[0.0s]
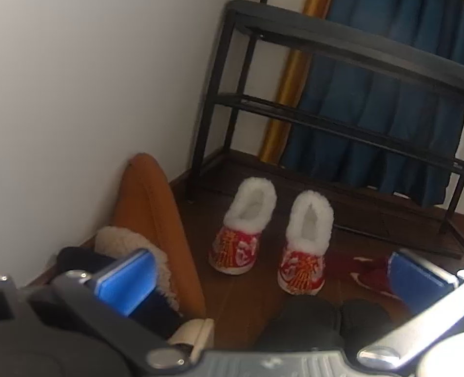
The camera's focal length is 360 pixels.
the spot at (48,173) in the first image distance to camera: 0.36 m.
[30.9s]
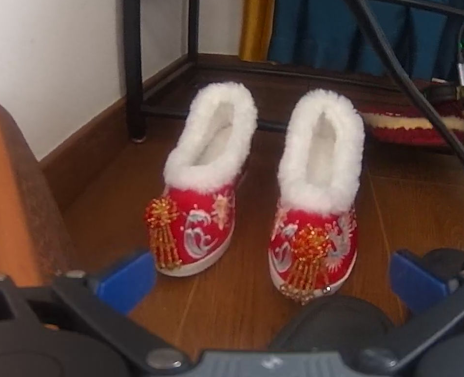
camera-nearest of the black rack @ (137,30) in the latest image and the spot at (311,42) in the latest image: The black rack @ (137,30) in the latest image.
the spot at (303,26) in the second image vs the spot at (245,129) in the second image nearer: The spot at (245,129) in the second image.
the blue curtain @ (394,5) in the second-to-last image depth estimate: 0.90 m.
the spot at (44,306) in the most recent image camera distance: 0.08 m.
